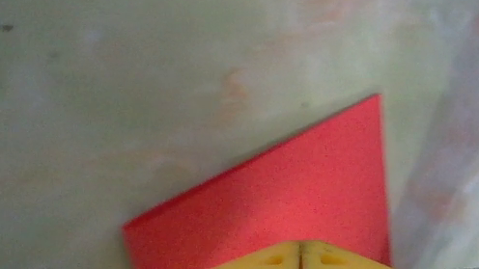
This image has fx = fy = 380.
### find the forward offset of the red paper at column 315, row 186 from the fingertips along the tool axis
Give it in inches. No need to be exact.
1 in.

